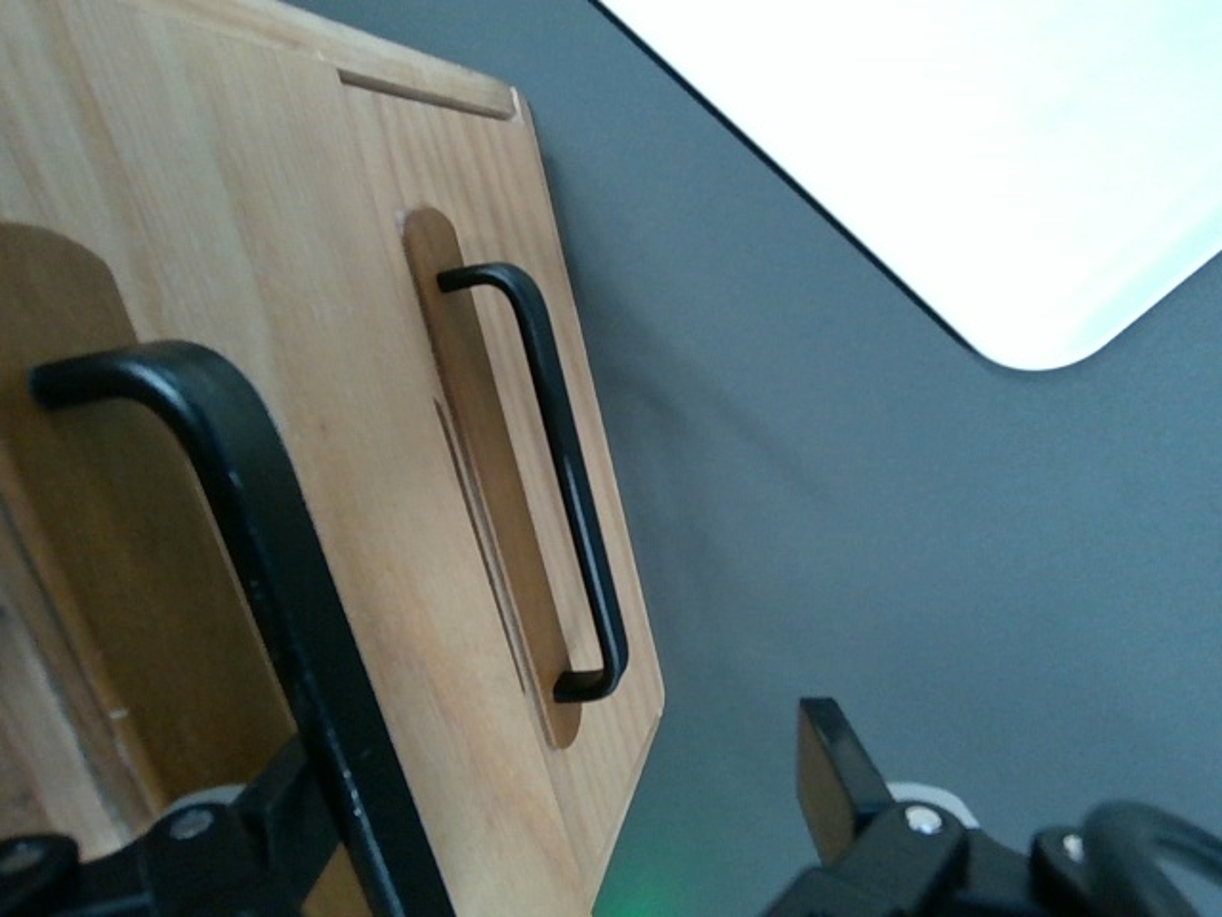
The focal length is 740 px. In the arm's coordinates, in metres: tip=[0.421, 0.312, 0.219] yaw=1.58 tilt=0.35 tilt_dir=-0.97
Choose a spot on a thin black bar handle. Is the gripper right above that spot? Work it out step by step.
Thin black bar handle: pixel (575, 686)
Where the gripper would land: (739, 418)
Offset right in the image ≈ -0.042 m
Offset up in the image ≈ -0.074 m
Image right, in the arm's axes = (cos(yaw), sin(yaw)) = (cos(1.58), sin(1.58)) = (-0.009, 1.000)
Image up, in the arm's axes = (-sin(yaw), cos(yaw)) = (-1.000, -0.009)
Move = offset right × image right + offset up × image up = -0.042 × (-0.009, 1.000) + (-0.074) × (-1.000, -0.009) = (0.074, -0.041) m
Target = tip + move = (0.421, 0.312) + (0.074, -0.041) = (0.495, 0.271) m
Distance to move = √(0.074² + (-0.041)²) = 0.085 m
Lined up (within 0.02 m)? 0.085 ≥ 0.02, so no
